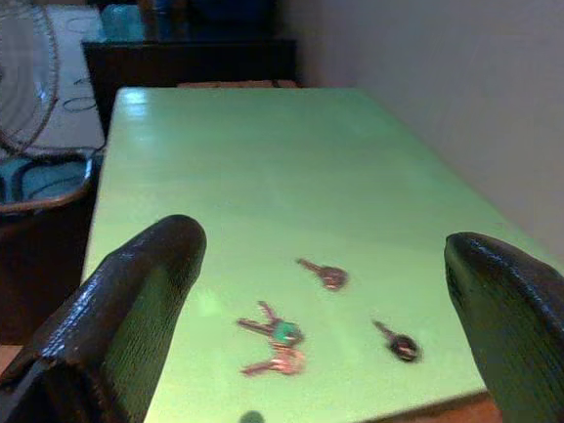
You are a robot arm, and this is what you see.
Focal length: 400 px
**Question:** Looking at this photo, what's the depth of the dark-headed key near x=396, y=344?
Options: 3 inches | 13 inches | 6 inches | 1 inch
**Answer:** 13 inches

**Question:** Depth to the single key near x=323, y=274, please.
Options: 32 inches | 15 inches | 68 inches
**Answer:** 15 inches

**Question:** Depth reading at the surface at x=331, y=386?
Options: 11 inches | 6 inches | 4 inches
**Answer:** 11 inches

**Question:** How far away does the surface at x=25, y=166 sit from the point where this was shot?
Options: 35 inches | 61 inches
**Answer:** 35 inches

